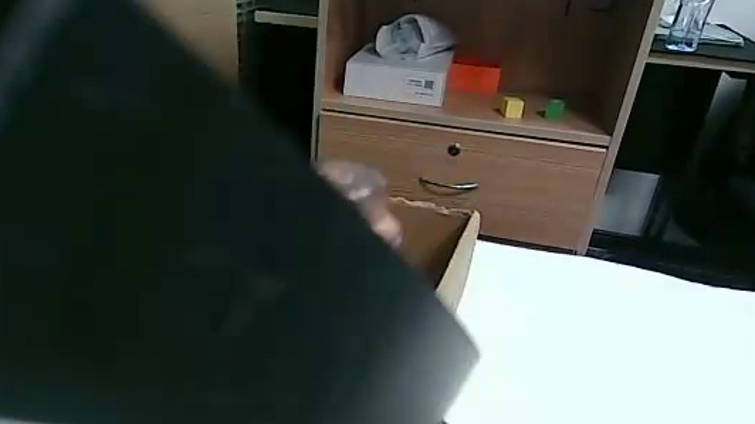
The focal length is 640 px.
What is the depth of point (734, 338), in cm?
43.8
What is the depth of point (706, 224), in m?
1.992
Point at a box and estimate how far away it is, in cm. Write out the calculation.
Position in the image: (395, 78)
Edges: (347, 67), (446, 79)
Size in pixels = √((446 − 347)² + (79 − 67)²) = 100 px
Real size ≈ 25.6 cm
Depth = focal length × real size ÷ size in pixels = 640 × 25.6 ÷ 100 = 163.8 cm
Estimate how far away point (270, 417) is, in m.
0.073
